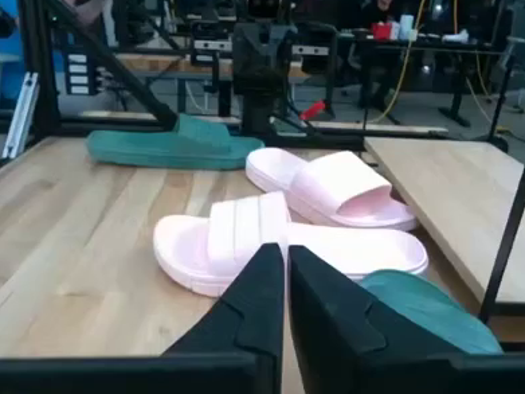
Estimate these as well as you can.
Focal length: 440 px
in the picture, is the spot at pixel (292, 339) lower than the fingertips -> yes
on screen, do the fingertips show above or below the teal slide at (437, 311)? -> above
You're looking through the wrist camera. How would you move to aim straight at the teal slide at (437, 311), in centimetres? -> right by 11.4 centimetres, down by 12.7 centimetres
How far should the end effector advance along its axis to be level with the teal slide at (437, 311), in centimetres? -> about 15.1 centimetres
